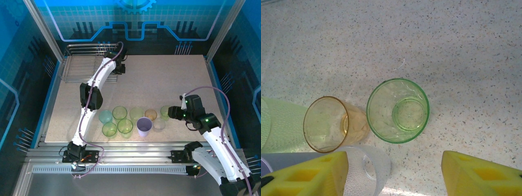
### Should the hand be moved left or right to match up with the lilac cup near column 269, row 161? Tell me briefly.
Pretty sure it's left.

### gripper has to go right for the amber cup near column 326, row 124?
Nope

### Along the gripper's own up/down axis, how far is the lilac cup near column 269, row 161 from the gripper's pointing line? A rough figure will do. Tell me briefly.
Approximately 6 cm down.

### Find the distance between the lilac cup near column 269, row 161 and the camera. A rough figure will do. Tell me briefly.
Looks like 17 cm.

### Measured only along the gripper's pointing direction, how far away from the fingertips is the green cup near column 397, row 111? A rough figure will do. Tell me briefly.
Roughly 15 cm.

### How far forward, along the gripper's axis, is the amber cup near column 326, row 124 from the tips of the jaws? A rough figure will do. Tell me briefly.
Close to 14 cm.

